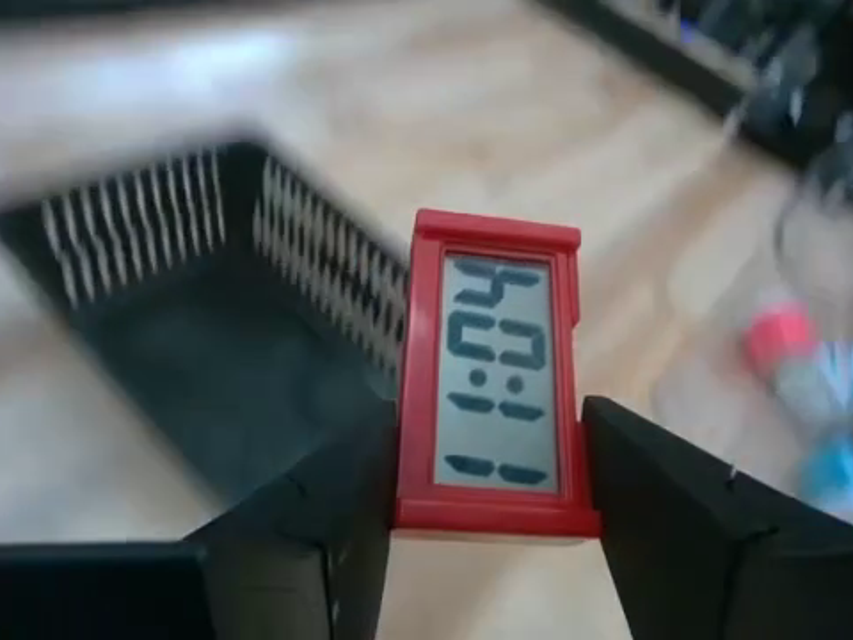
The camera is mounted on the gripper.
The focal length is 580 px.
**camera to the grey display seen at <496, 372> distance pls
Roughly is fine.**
About 0.10 m

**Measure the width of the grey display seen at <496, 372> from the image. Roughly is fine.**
About 0.02 m

